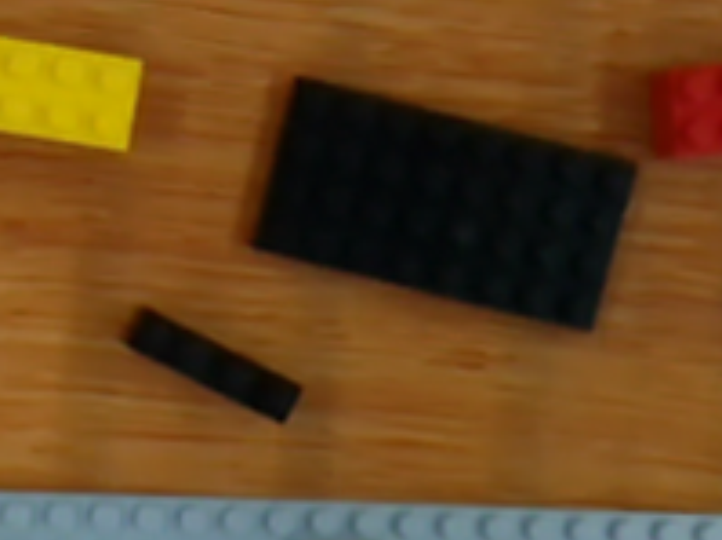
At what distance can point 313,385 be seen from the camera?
0.300m

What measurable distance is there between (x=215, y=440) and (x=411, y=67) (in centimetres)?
7.6

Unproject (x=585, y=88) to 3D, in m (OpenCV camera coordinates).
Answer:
(0.040, -0.033, 0.309)

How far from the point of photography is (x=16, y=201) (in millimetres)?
286

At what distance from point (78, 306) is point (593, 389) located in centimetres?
9.6

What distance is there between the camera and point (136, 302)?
292mm

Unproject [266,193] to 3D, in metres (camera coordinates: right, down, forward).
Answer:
(-0.017, -0.014, 0.293)

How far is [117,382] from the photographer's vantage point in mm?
292

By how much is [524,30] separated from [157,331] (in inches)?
3.39

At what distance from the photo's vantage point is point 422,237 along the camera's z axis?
0.297 metres

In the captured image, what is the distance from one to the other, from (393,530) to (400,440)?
0.017m

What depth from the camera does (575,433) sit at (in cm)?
31.2

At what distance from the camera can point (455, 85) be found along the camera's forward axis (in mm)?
304

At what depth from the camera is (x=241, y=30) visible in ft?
0.965

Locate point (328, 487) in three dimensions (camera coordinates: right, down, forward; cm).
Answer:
(-0.6, 4.0, 30.2)

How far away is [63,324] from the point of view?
0.949ft

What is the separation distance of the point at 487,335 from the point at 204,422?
0.054 metres

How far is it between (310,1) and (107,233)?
2.17 inches
